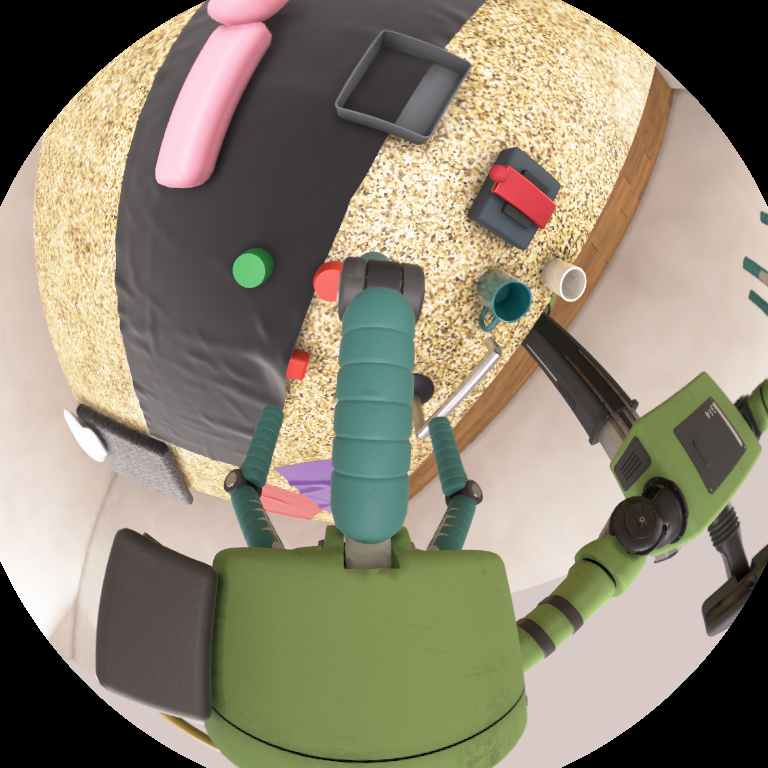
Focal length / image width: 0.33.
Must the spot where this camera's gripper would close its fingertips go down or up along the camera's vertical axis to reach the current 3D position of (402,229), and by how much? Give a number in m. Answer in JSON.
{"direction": "up", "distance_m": 0.230}

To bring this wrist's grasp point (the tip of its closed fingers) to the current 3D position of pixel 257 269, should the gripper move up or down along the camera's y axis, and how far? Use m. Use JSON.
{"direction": "up", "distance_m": 0.168}

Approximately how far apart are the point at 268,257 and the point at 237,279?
0.194ft

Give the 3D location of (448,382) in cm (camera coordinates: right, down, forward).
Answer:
(13.9, -0.3, 53.8)

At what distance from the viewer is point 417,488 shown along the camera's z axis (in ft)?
7.836

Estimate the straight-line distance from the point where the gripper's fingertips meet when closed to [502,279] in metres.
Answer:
0.319

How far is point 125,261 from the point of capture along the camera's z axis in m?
0.276

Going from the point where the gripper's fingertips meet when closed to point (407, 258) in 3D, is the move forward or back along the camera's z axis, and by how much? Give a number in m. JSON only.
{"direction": "forward", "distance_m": 0.235}

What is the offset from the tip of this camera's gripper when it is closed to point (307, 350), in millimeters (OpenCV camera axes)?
(-132, -61, 333)

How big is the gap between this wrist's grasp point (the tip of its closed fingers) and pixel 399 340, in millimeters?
91

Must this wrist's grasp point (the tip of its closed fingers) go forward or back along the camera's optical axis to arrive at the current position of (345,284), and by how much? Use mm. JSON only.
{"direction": "back", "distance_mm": 88}

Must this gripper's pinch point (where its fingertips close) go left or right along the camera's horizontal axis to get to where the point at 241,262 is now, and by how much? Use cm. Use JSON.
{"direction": "left", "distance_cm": 20.1}

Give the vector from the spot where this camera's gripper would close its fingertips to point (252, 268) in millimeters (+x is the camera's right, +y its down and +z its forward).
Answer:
(-184, -170, 188)

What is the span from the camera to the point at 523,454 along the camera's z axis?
1.405m

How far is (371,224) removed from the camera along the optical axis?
0.327m

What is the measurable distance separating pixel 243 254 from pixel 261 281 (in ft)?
0.172

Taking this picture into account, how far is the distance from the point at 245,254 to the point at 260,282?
51mm

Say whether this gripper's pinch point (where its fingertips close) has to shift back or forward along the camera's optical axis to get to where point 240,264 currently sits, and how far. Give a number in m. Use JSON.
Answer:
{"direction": "forward", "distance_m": 0.181}

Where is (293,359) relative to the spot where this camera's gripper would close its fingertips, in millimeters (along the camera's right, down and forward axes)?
(-148, -41, 301)

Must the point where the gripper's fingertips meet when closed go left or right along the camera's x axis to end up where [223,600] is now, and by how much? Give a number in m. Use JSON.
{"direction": "left", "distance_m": 0.017}
